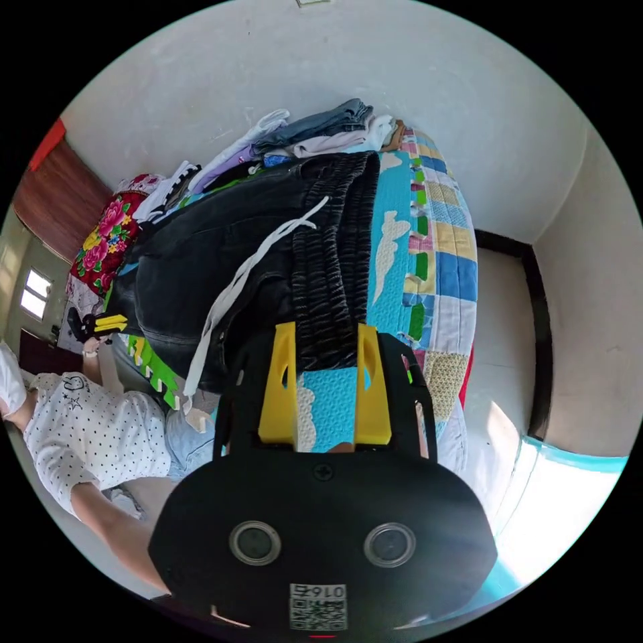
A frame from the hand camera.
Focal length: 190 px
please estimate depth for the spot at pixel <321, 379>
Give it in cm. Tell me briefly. The spot at pixel <321, 379> appears at a camera distance of 20.5 centimetres.
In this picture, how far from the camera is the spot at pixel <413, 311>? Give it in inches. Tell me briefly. The depth of the spot at pixel <413, 311> is 8.3 inches.
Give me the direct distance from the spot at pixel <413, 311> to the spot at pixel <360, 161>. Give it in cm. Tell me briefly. The spot at pixel <413, 311> and the spot at pixel <360, 161> are 30.9 centimetres apart.
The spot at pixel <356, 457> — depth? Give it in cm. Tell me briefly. The spot at pixel <356, 457> has a depth from the camera of 4.8 centimetres.
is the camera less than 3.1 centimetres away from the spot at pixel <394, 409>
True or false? False.
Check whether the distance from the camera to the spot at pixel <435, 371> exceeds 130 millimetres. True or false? True.
